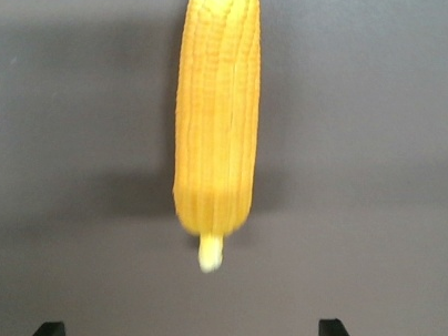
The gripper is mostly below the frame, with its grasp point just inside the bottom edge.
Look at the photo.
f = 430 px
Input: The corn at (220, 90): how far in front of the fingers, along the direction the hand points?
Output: Approximately 0.081 m
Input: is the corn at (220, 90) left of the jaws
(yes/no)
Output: No
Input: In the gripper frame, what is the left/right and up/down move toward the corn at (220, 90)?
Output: 0.010 m to the right / 0.094 m up
